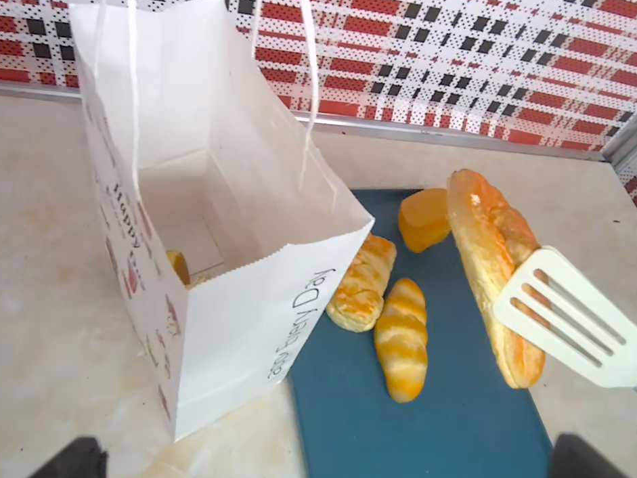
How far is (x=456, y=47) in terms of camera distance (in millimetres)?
670

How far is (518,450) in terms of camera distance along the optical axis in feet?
1.632

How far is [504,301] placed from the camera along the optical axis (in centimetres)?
29.1

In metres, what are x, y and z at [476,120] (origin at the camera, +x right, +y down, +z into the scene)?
(0.283, -0.199, 0.795)

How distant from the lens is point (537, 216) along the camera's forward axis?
70.3 centimetres

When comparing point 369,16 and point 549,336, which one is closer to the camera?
point 549,336

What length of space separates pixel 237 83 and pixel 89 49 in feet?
0.383

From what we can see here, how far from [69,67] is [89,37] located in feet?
1.271

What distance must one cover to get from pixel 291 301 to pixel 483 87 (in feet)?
1.932

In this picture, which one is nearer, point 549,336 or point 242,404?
point 549,336

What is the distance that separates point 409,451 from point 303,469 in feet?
0.352

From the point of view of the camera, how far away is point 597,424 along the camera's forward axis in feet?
1.776

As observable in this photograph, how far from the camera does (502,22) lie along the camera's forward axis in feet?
2.101

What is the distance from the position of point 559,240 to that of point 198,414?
1.858ft

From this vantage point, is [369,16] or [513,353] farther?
[369,16]

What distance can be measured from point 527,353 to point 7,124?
603 mm

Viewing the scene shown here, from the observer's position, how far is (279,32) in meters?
0.614

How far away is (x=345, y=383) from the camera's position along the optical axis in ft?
1.597

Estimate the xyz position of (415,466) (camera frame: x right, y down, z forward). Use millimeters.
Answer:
(96, 206, 463)

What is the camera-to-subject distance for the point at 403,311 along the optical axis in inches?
19.86

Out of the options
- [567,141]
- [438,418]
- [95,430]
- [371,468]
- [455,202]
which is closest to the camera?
[455,202]

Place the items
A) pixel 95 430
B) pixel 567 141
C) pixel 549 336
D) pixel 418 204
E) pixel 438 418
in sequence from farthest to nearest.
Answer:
1. pixel 567 141
2. pixel 418 204
3. pixel 438 418
4. pixel 95 430
5. pixel 549 336

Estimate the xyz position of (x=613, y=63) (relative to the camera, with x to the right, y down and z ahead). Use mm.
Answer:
(482, -268, 719)
